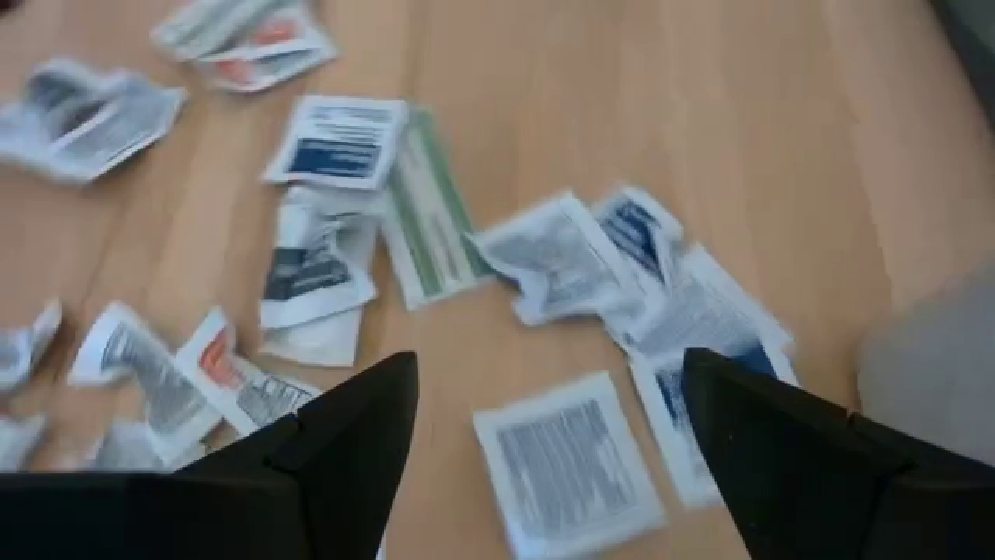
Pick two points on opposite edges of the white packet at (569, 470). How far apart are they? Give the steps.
True span ≈ 4.8 cm
Opposite edges: (496, 495), (636, 449)
Span in the image = √((636 - 496)² + (495 - 449)²) = 147 px
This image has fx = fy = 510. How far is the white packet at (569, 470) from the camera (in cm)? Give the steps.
Distance from the camera = focal length · true span / span in the image = 510 · 4.8 / 147 = 16.7 cm
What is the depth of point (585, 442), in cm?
16.7
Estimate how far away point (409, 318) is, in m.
0.187
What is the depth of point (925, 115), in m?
0.210
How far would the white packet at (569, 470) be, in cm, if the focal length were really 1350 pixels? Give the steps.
Distance from the camera = focal length · true span / span in the image = 1350 · 4.8 / 147 = 44.1 cm
